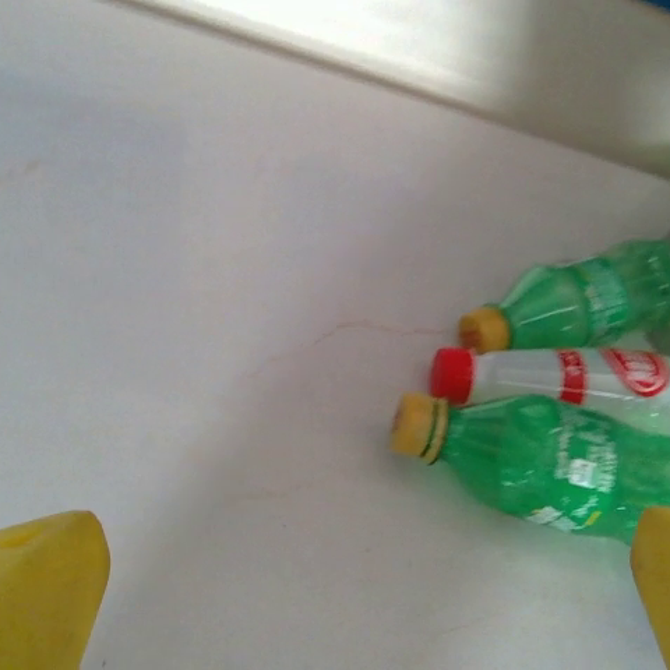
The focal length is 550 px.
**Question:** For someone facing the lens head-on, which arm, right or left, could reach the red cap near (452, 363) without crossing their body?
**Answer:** left

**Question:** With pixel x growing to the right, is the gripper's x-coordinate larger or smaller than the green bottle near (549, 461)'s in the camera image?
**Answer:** smaller

